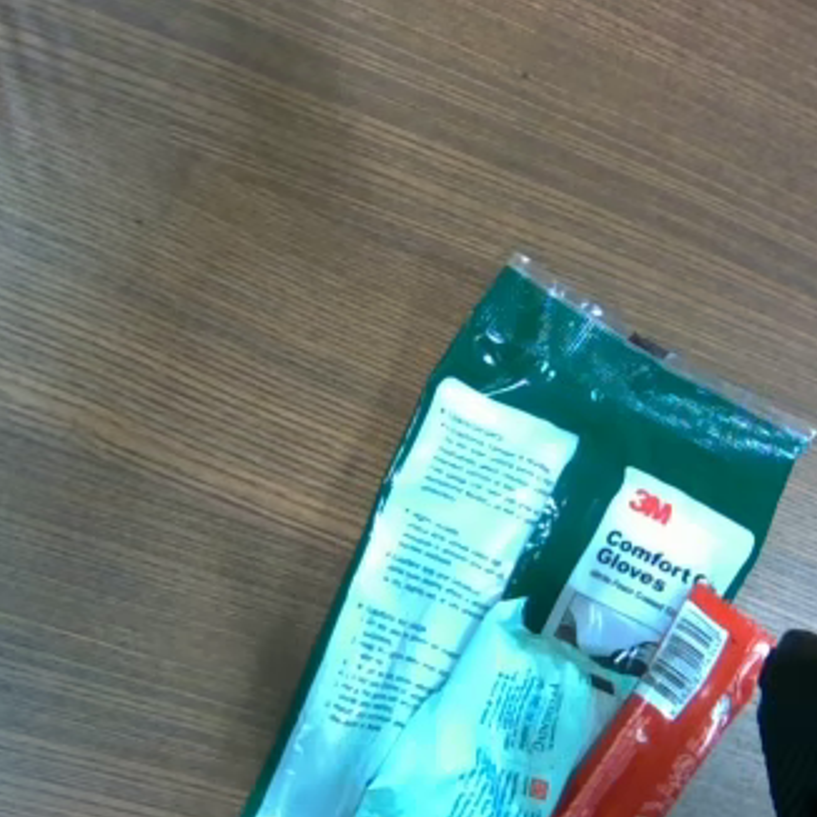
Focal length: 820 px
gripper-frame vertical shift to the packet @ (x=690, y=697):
11.5 centimetres down
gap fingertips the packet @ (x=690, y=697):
18.8 centimetres
